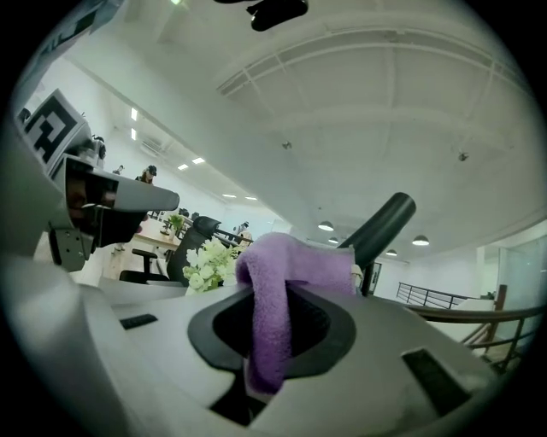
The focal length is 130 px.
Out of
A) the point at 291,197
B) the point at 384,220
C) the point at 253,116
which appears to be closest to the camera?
the point at 384,220

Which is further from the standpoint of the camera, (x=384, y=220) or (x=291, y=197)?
(x=291, y=197)

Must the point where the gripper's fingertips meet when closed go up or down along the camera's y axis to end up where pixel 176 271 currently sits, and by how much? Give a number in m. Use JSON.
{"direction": "down", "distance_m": 0.454}

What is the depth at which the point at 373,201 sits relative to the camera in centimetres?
370.2

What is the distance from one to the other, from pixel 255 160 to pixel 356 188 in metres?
3.08

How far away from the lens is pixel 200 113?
1.81 metres

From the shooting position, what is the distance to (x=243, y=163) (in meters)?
2.90

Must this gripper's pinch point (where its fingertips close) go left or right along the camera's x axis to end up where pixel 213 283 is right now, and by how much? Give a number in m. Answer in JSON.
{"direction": "left", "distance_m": 0.166}

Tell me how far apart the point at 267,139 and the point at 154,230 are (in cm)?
307.0

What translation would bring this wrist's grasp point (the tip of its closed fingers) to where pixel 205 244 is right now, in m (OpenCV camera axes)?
(-0.196, 0.034, 0.244)

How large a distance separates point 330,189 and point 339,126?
7.528 ft

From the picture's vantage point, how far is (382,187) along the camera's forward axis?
2.97m

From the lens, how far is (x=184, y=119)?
167.1cm

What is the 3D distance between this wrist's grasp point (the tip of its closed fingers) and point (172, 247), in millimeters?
1495

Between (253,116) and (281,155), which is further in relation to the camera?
(281,155)

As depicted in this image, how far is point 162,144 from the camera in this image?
14.371 feet

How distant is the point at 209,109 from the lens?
1886mm

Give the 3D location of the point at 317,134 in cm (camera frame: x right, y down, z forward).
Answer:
(94.6, -177.0, 247.6)

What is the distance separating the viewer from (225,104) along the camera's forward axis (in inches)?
79.78

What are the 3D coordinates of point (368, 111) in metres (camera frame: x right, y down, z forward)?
(1.610, -1.774, 1.539)

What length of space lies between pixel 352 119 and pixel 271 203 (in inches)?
121.53

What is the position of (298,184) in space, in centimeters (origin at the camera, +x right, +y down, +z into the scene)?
(89.8, -112.1, 461.5)

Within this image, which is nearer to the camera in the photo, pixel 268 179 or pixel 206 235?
pixel 206 235

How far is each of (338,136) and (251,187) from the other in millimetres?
2382

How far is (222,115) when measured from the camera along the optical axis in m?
2.10

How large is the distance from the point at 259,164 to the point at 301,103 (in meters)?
1.73

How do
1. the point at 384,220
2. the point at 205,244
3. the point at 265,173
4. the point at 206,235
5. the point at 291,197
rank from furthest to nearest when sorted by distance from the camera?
1. the point at 291,197
2. the point at 265,173
3. the point at 206,235
4. the point at 205,244
5. the point at 384,220
